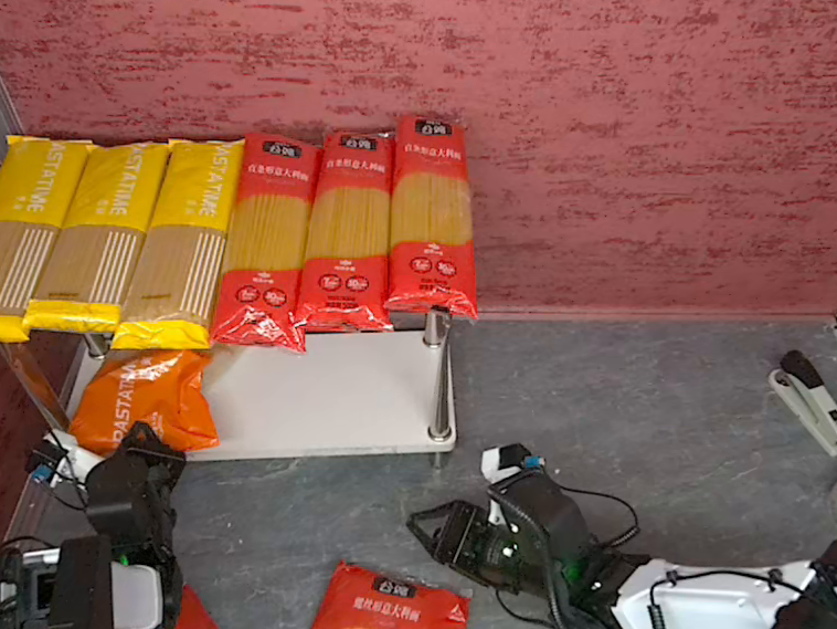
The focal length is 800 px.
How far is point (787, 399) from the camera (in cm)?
113.2
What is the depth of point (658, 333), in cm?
122.6
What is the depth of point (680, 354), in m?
1.19
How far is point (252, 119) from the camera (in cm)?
99.8
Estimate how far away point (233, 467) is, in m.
1.06
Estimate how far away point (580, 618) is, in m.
0.69
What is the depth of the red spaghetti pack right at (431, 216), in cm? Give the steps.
Edges: (390, 216), (472, 216)
True size ≈ 8.4 cm
Size in pixels = 472 − 390 = 82 px
Distance from the camera = focal length × true size / size in pixels = 800 × 8.4 / 82 = 82.0 cm
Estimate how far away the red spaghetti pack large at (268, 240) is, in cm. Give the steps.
Edges: (225, 237), (312, 243)
True size ≈ 8.6 cm
Size in pixels = √((312 − 225)² + (243 − 237)²) = 87 px
Distance from the camera = focal length × true size / size in pixels = 800 × 8.6 / 87 = 79.1 cm
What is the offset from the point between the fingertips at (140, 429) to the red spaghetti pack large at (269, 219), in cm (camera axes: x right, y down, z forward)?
18.4, -21.6, -14.6
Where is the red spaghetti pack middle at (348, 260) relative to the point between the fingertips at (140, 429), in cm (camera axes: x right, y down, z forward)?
26.7, -16.9, -18.8
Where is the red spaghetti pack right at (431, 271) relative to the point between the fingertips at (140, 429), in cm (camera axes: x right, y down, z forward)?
34.5, -15.8, -19.1
